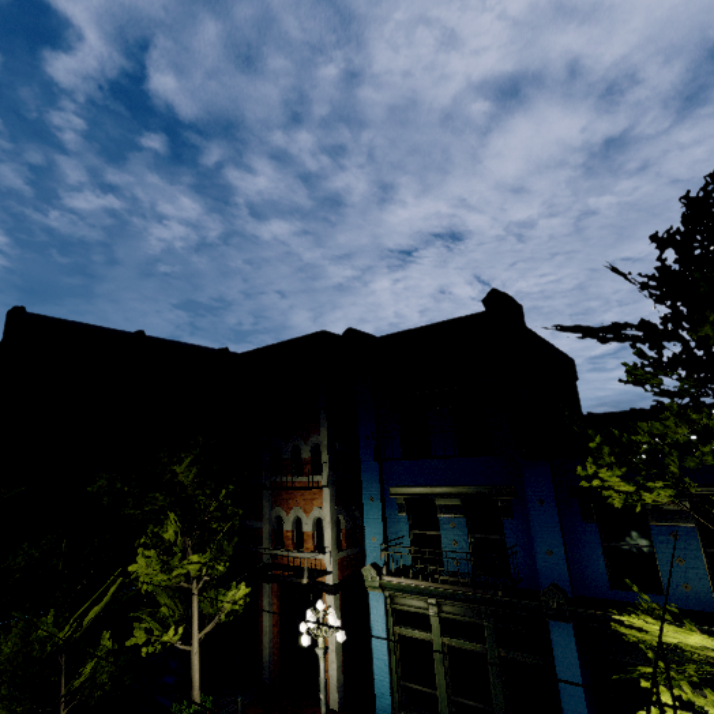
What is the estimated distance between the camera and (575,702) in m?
10.1

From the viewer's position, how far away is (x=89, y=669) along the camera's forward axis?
9.56 metres

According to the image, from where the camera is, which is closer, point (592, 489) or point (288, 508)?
point (592, 489)

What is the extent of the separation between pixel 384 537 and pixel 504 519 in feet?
12.1

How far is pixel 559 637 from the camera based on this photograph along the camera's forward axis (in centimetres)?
1044

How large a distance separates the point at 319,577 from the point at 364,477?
3410 millimetres

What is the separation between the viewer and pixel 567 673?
10.3 metres

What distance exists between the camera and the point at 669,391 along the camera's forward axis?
7852 millimetres

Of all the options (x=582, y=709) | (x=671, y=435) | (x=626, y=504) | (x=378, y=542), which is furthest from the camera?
(x=378, y=542)

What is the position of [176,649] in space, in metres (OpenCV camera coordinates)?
(-7.61, 12.08, 18.63)

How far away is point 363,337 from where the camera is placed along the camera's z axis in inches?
571

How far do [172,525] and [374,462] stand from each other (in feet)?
19.8

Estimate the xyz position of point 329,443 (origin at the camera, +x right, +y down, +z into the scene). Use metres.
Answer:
(-1.05, 2.97, 15.58)

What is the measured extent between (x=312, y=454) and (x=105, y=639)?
305 inches

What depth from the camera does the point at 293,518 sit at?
16140mm

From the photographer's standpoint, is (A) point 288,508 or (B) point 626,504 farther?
(A) point 288,508

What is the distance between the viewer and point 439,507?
1275 centimetres

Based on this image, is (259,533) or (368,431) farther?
(259,533)

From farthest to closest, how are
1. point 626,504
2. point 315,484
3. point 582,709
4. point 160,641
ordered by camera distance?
point 315,484, point 160,641, point 582,709, point 626,504

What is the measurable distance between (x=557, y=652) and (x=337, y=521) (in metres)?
7.51

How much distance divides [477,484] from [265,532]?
338 inches

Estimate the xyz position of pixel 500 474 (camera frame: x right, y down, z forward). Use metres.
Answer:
(3.78, 3.07, 11.97)

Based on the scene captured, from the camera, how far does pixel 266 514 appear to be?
16.7 meters
